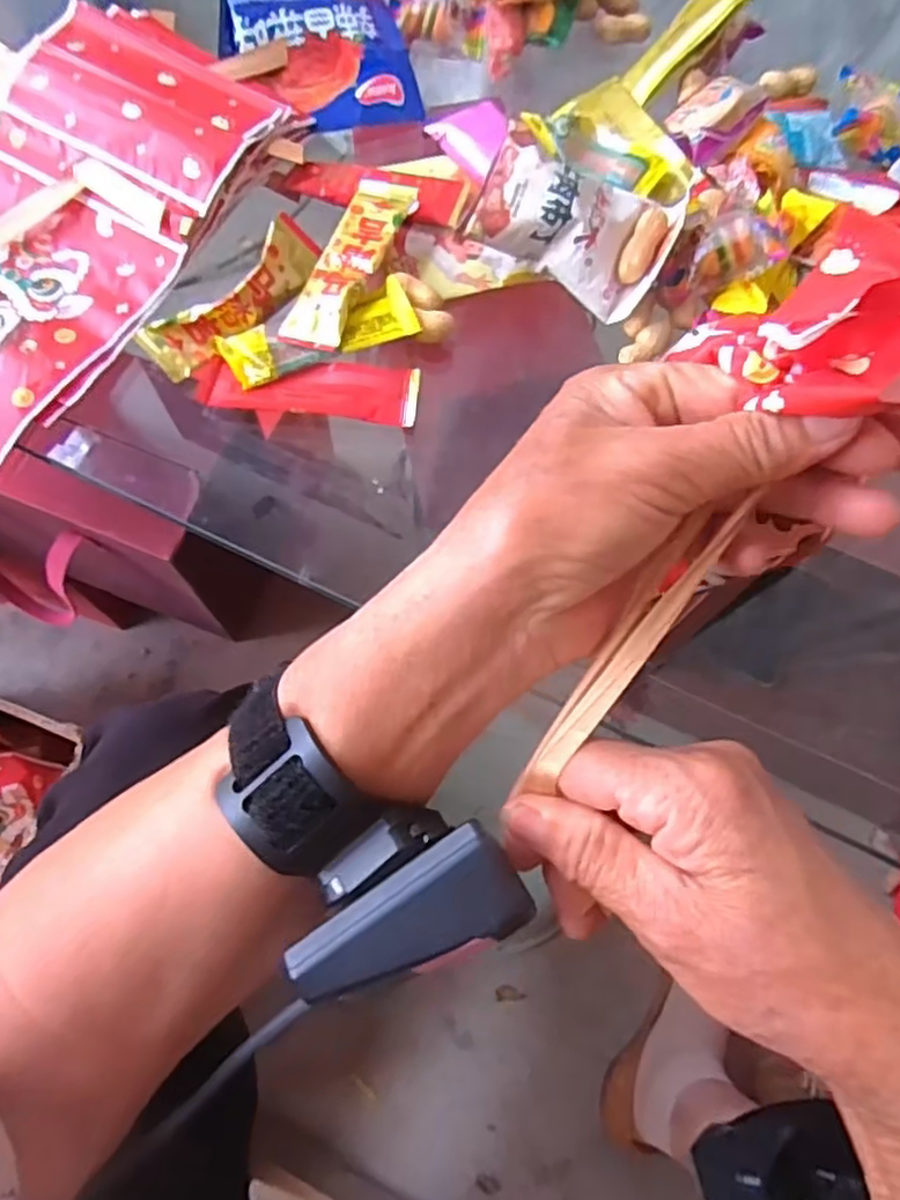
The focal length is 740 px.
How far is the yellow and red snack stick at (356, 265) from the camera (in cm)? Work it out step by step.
Edges: (395, 183), (304, 346)
Real size ≈ 9.8 cm
Apparent size = √((395 − 304)² + (346 − 183)²) = 187 px
Depth = focal length × real size / apparent size = 740 × 9.8 / 187 = 38.8 cm
